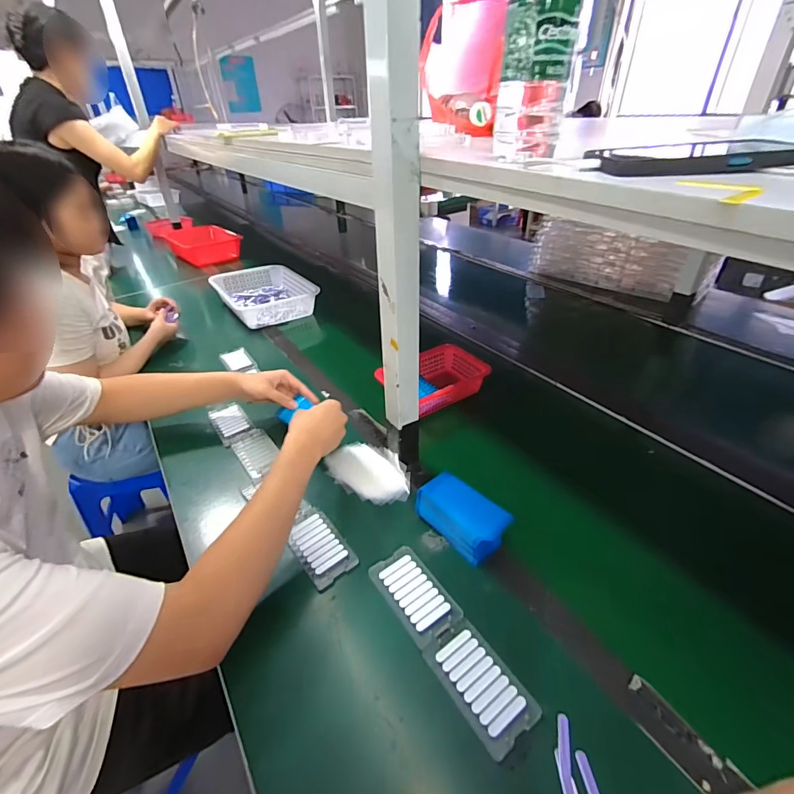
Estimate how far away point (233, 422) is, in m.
0.843
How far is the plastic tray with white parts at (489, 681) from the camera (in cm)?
45.6
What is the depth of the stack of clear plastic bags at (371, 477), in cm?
71.9
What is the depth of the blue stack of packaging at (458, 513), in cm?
60.6
